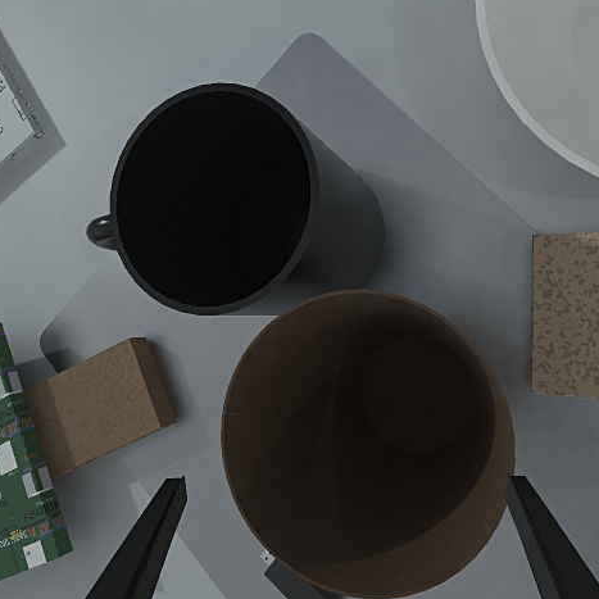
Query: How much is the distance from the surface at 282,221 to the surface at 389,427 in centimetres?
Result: 12
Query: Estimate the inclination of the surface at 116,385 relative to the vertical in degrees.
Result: 90
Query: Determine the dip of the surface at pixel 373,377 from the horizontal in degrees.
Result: 0
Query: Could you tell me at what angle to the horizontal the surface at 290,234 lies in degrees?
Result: 0
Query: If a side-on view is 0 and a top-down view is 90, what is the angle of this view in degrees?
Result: 69
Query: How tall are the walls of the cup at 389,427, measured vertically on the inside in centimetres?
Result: 11
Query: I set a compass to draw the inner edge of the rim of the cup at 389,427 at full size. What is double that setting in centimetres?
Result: 9
